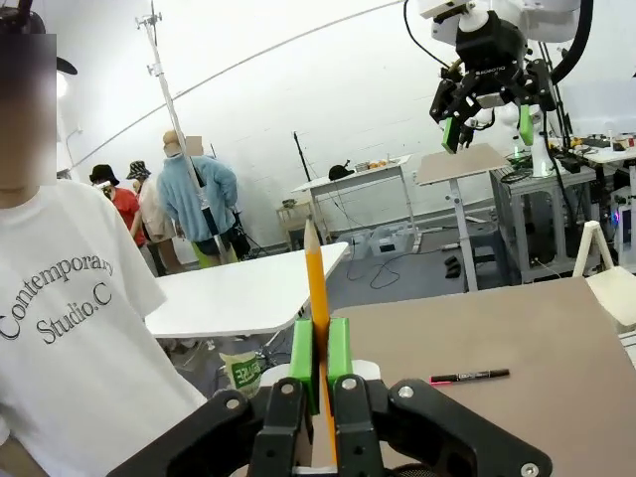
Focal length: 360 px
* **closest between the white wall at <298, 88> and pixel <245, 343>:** Pixel <245, 343>
